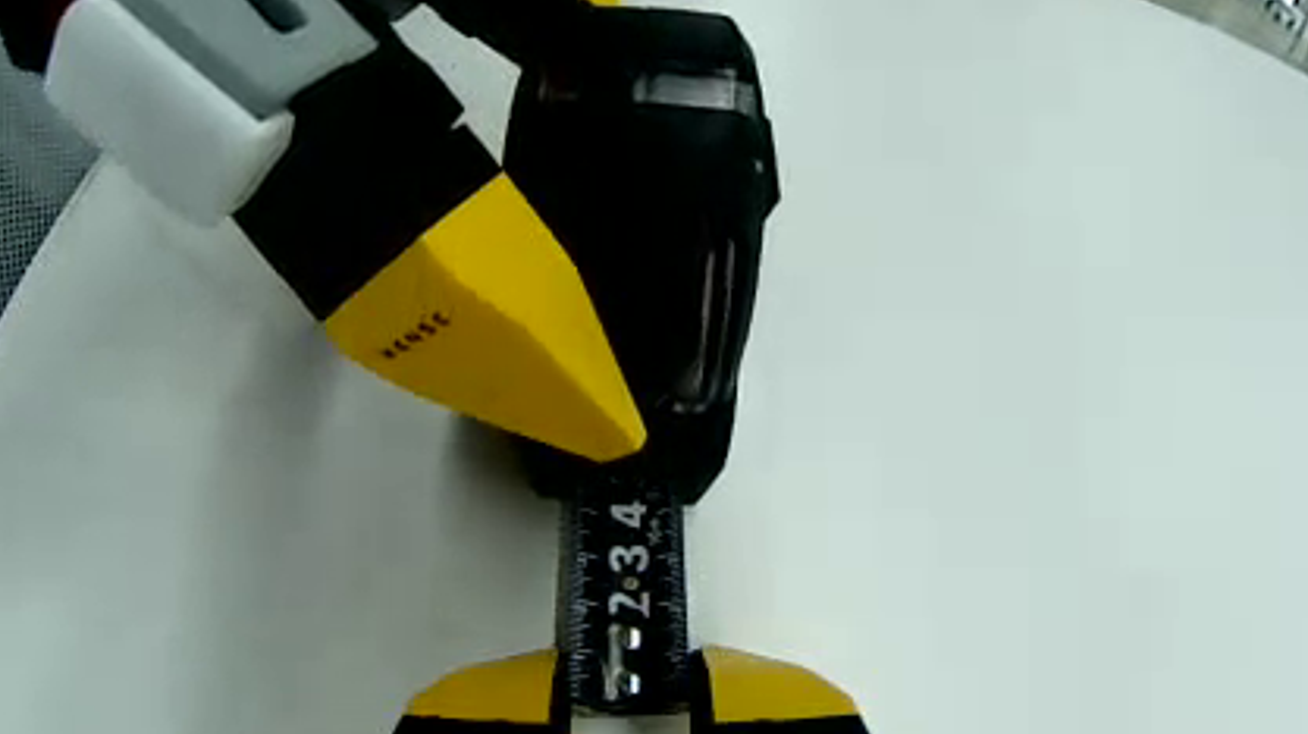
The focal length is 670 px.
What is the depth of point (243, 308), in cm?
17.8
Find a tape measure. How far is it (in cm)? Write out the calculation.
Position in the image: (622, 622)
Opposite edges: (559, 597), (685, 597)
Size in the image = 685 - 559 = 126 px
True size ≈ 2.3 cm
Depth = focal length * true size / size in the image = 670 * 2.3 / 126 = 12.2 cm
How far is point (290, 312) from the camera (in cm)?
17.7
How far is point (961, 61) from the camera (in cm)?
26.2
